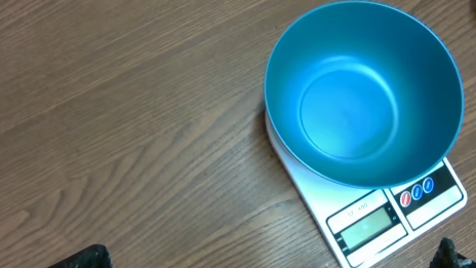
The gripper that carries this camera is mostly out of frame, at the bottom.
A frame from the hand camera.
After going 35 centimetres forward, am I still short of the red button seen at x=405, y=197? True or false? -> false
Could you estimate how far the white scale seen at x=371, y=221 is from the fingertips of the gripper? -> The gap is 25.6 centimetres.
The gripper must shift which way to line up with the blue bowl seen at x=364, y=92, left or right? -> Easy: right.
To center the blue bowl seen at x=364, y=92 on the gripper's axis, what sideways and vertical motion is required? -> It's 9.1 centimetres to the right and 2.9 centimetres down in the gripper's frame.
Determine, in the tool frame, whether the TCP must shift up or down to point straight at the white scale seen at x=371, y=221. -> It's down in the gripper's frame.
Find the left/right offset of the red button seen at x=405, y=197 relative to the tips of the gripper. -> Around 13.2 centimetres to the right.
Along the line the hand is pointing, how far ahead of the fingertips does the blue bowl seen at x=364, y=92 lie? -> Around 26.0 centimetres to go.
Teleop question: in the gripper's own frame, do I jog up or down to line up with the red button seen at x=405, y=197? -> Move the gripper down.
